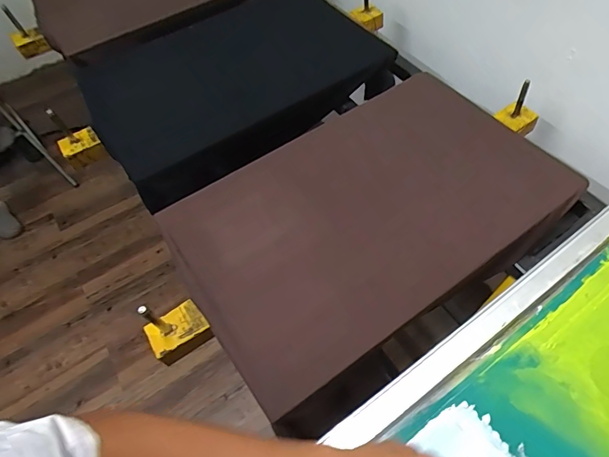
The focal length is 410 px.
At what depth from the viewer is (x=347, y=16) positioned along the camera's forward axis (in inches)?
42.35

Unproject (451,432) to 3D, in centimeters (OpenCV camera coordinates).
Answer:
(17.3, 23.9, 45.8)

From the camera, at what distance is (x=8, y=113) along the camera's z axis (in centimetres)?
191.8

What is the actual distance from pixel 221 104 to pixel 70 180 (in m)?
1.06

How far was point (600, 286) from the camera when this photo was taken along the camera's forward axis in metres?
0.53

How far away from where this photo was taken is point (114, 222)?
72.16 inches

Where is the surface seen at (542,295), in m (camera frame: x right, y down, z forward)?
(0.318, 0.090, 0.509)

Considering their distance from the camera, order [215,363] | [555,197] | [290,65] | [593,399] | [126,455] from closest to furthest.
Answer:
[126,455] → [593,399] → [555,197] → [290,65] → [215,363]

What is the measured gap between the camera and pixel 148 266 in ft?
5.61

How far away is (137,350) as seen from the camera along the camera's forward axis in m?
1.52

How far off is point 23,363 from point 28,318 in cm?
16.8

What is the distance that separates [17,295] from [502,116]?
1.82m

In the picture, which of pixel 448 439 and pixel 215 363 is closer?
pixel 448 439

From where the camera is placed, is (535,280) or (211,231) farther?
(211,231)

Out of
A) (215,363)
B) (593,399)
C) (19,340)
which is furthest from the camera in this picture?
(19,340)

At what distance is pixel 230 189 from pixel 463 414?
51.2 centimetres

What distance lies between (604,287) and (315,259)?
0.42 m

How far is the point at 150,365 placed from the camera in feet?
4.87

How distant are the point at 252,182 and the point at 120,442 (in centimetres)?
47.6

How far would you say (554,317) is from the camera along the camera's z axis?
20.15 inches

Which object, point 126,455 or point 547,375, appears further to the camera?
point 547,375

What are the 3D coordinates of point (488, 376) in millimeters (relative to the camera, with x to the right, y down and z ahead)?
(233, 187, 488)

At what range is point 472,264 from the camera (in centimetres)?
57.6
